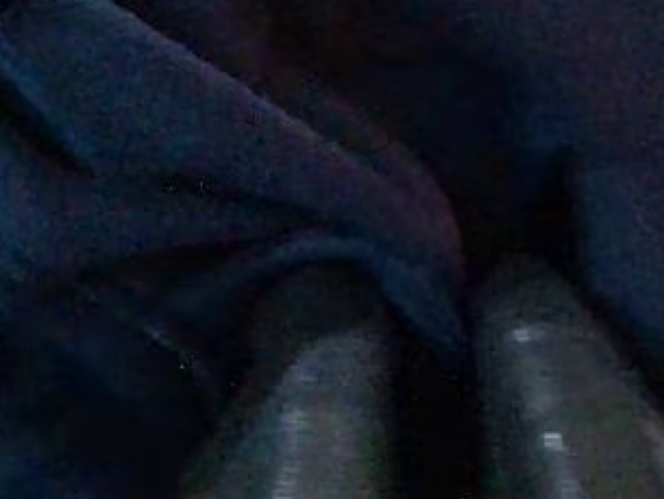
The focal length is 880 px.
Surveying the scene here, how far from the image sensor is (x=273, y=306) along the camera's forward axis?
8.2 cm

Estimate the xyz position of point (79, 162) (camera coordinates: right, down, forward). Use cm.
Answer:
(-2.4, -0.8, 8.6)

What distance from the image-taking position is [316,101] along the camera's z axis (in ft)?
0.30

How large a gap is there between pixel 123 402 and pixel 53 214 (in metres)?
0.02

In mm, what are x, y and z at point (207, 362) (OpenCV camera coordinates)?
(-13, 12, 90)

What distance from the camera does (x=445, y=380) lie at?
3.38 inches

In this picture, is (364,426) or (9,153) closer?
(364,426)

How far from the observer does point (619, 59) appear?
91 millimetres

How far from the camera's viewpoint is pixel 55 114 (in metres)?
0.08

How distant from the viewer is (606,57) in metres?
0.09

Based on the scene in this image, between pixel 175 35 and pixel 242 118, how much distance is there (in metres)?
0.01

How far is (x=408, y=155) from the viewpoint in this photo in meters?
0.09

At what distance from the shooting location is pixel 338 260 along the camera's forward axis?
85mm

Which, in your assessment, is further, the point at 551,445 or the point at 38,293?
the point at 38,293

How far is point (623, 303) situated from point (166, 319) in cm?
4.6

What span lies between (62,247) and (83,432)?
0.02m

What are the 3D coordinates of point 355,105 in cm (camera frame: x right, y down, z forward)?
(0.3, -1.5, 9.3)

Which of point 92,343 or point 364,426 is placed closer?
point 364,426

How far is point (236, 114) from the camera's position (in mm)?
81
